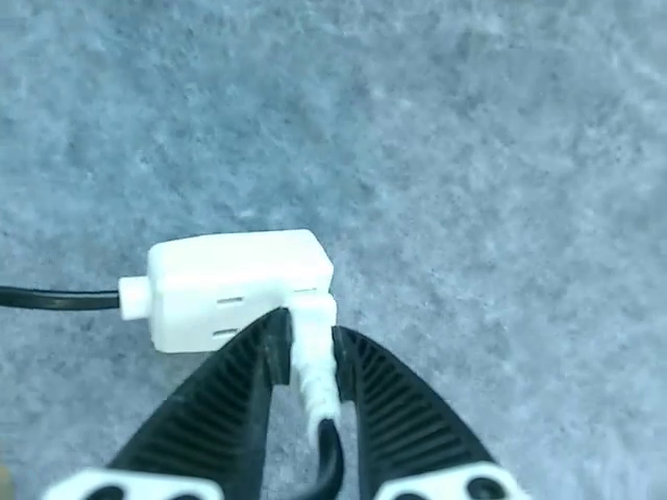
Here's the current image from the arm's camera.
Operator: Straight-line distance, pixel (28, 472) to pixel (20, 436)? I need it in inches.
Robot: Roughly 0.7 in in a straight line.
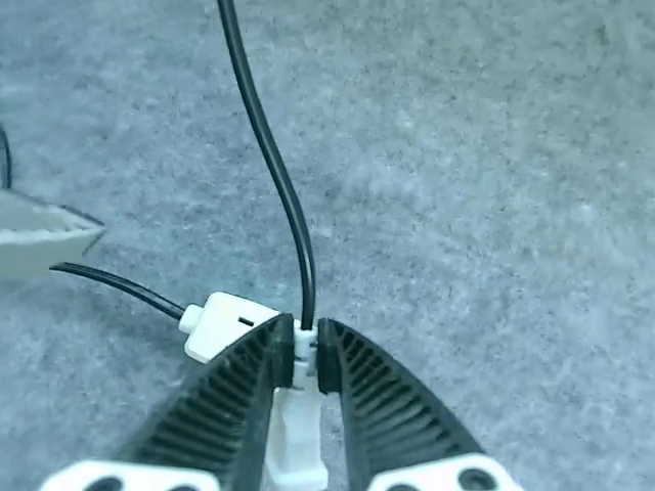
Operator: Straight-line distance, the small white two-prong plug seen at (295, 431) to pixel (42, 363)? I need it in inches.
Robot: Roughly 5.2 in in a straight line.
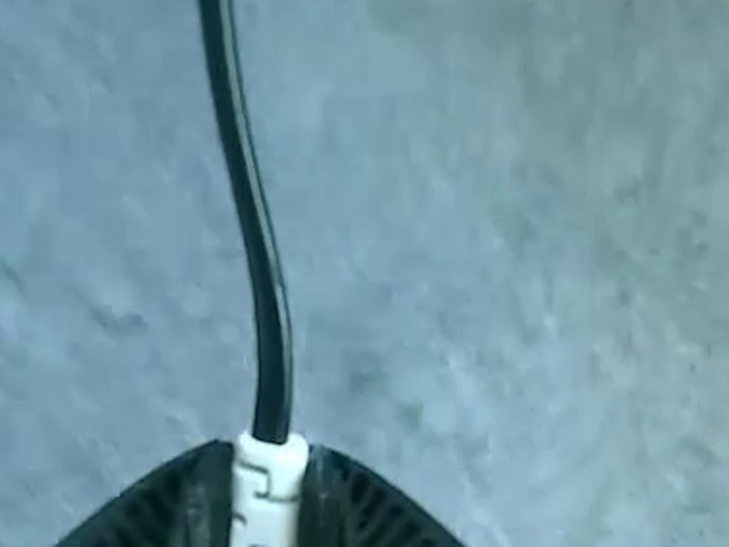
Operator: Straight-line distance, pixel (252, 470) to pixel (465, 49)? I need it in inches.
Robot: Roughly 5.7 in in a straight line.
